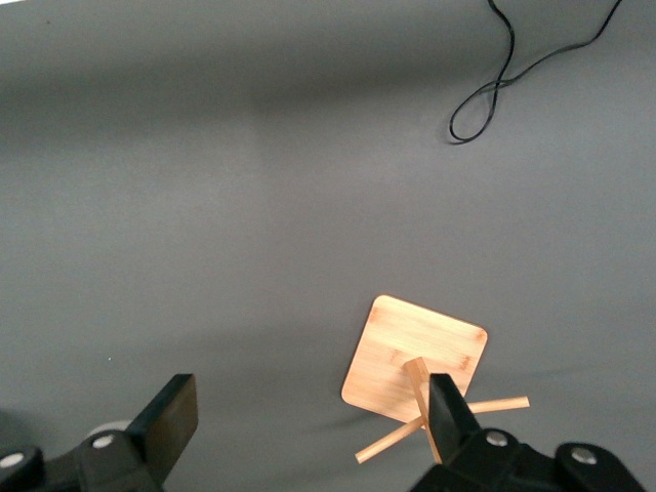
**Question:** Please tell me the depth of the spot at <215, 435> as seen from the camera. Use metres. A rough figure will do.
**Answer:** 0.58 m.

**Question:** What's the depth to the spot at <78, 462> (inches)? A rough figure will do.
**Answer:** 4 in.

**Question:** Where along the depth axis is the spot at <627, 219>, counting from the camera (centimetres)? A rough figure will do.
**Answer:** 52 cm.

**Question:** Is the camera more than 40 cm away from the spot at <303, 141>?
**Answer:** Yep.

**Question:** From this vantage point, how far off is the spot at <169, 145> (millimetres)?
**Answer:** 538 mm.

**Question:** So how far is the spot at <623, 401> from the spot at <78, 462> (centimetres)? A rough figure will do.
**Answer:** 66 cm.

